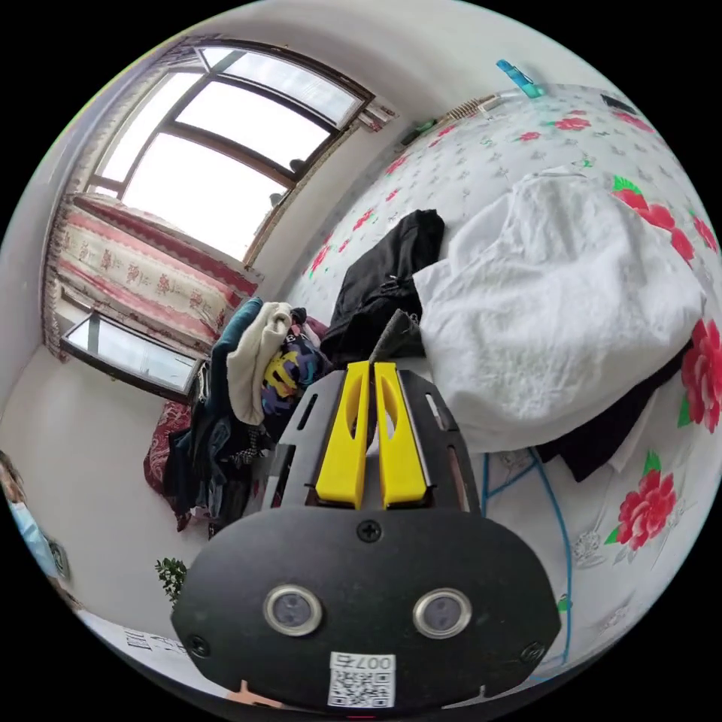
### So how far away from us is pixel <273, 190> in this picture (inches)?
51.0 inches

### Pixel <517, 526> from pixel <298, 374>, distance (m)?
0.421 meters

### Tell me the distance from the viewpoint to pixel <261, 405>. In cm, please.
48.2 centimeters

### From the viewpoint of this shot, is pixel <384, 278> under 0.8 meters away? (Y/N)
Y

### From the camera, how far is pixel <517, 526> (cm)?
14.1 centimeters

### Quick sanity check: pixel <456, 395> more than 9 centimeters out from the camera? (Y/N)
Y

